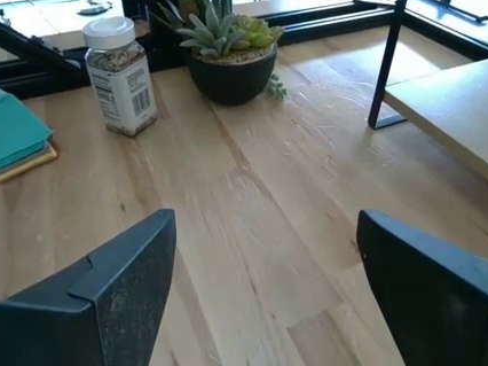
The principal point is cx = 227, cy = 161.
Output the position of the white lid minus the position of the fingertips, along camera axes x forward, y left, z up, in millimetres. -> [204, 117, 127]
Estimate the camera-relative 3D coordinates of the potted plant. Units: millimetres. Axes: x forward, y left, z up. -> [368, 3, 119]
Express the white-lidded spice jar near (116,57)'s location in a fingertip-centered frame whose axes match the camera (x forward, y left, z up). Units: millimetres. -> [215, 113, 108]
